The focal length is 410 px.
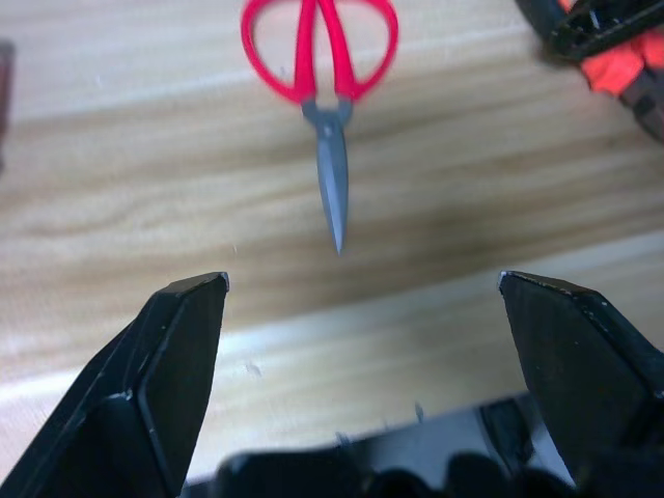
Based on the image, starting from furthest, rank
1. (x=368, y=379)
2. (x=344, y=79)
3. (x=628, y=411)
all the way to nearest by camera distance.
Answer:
(x=344, y=79) → (x=368, y=379) → (x=628, y=411)

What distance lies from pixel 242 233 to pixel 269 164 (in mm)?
40

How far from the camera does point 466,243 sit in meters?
0.197

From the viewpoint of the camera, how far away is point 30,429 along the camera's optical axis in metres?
0.176

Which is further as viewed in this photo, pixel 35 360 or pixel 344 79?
pixel 344 79

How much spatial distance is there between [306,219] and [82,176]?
0.118 m

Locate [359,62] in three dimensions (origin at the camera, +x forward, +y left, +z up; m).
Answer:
(0.227, -0.015, 0.105)

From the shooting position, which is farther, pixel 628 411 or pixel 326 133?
pixel 326 133

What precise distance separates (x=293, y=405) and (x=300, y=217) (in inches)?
3.45

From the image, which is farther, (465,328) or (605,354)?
(465,328)

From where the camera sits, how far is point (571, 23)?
0.678 ft

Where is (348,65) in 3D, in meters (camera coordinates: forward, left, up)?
(0.222, -0.009, 0.101)

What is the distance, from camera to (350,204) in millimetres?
202

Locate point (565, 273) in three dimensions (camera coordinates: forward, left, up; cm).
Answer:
(19.5, -11.2, -1.1)

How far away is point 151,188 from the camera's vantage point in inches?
8.10

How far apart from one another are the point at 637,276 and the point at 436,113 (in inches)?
5.06

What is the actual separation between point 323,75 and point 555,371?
194 mm

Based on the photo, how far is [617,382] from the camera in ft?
0.214

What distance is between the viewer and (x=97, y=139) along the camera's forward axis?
0.215 meters

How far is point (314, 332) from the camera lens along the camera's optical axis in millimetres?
187

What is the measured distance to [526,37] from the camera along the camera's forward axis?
0.775ft

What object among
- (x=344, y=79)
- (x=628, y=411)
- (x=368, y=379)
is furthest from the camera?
(x=344, y=79)

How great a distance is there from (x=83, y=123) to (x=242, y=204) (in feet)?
0.333
